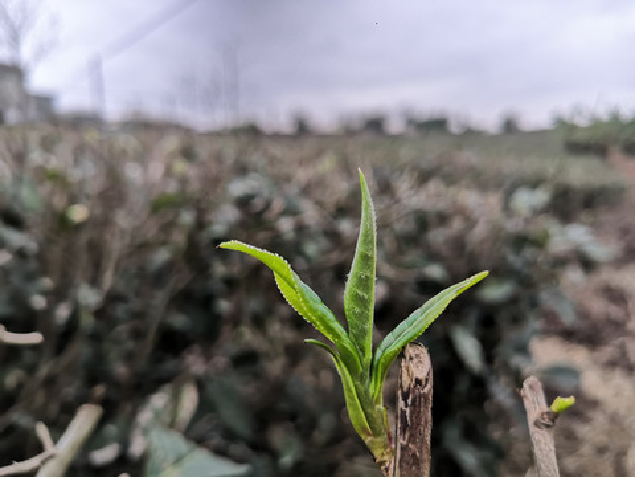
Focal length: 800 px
### How much length does the young leaf at pixel 363,280 have? Measure in cm. A rough figure will do. Write numbers in words.
Three centimetres.

### How far off is the green sprout at pixel 359,327 from whoever took this picture? Measure in cm. A rough figure will do. Write numbers in words.
Thirteen centimetres.

### So how far is the young leaf at pixel 363,280 from the green sprout at pixel 359,327? Measure in cm. A rough figure will do. Write numbers in words.
One centimetre.

### What's the distance to the young leaf at pixel 363,280 from the camera position? Measure in cm. A rough figure will do. Write numbers in words.
Thirteen centimetres.

